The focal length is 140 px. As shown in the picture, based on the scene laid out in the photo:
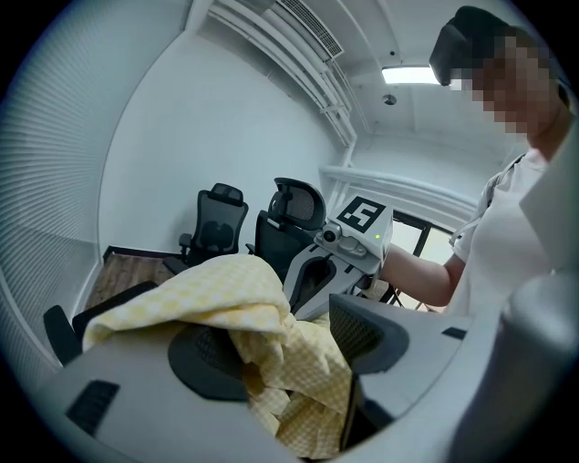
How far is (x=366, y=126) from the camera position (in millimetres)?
2008

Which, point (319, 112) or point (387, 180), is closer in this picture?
point (387, 180)

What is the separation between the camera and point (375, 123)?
2074 millimetres

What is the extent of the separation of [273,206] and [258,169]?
56.89 inches

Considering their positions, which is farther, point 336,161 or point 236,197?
point 336,161

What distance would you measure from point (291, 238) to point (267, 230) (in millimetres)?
214

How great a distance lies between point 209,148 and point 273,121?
96.5cm

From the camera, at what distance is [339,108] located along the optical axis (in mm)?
1527

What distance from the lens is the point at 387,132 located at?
2045 mm

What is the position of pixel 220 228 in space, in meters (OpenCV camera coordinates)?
(-0.680, -0.030, 1.270)

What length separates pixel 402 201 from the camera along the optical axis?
1924 millimetres

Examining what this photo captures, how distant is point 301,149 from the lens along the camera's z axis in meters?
2.066

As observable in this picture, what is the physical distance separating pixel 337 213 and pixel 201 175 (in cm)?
165.4

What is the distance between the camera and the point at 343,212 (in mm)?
196

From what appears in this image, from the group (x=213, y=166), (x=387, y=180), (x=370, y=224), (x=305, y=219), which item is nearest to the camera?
(x=370, y=224)

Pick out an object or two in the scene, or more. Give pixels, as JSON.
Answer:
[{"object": "garment", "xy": [244, 290]}]

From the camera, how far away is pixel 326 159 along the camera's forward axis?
2.531 meters

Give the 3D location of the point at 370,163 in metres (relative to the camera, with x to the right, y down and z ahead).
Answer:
(1.513, -1.270, 2.190)
